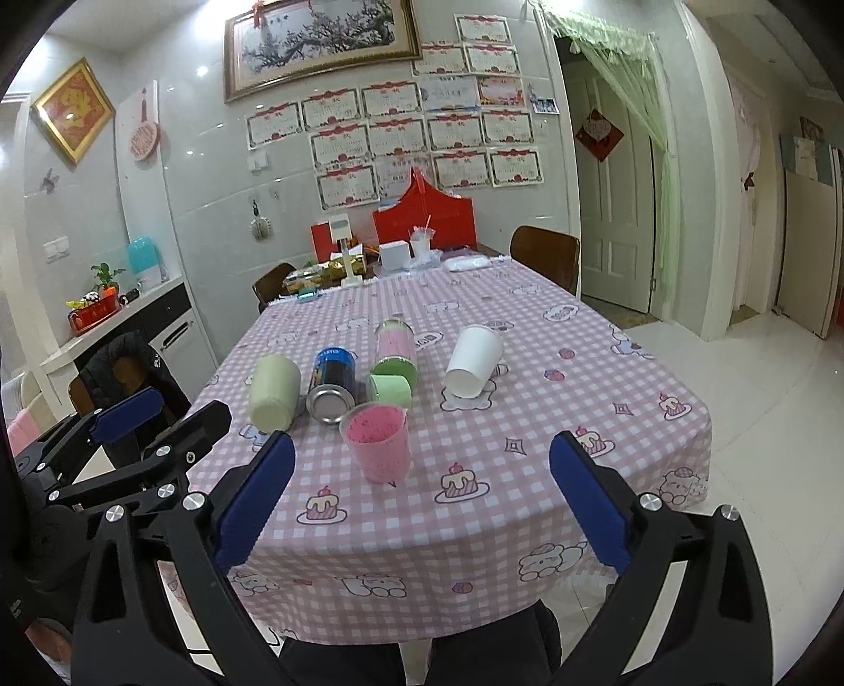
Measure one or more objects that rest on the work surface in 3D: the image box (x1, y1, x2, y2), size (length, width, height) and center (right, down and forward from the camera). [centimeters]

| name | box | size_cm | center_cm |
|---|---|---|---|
| pink plastic cup | [340, 403, 410, 484] | [6.7, 6.1, 6.7] | [-4.5, 10.7, 32.4] |

